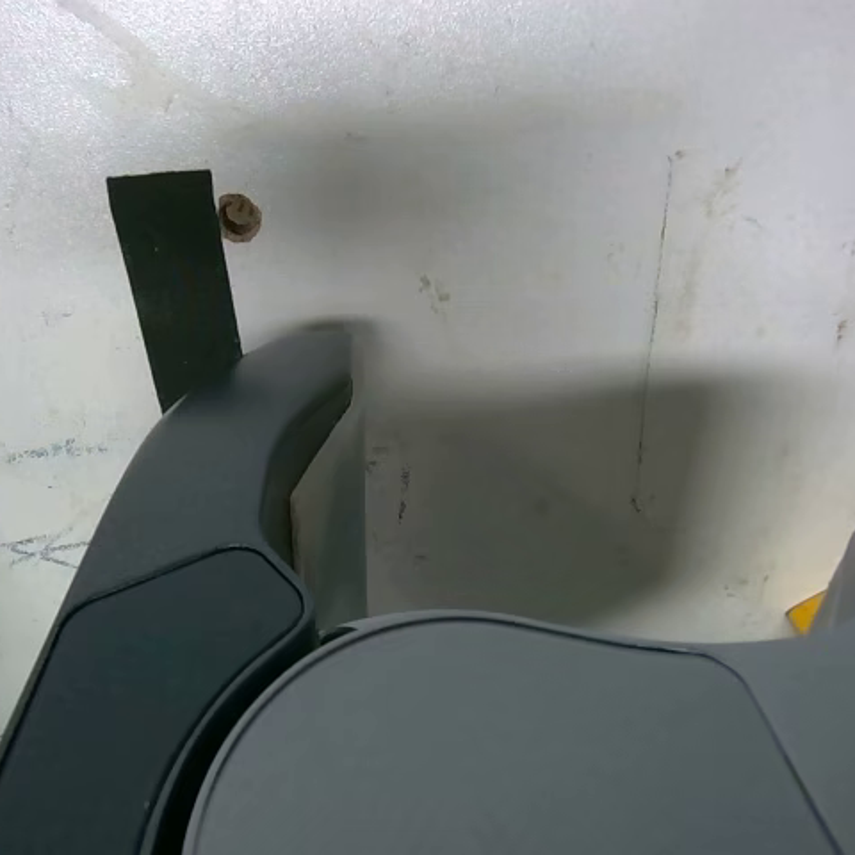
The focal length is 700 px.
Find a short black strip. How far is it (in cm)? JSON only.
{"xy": [175, 278], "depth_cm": 14.0}
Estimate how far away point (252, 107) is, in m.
0.128
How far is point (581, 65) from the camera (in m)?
0.129
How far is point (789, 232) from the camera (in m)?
0.146
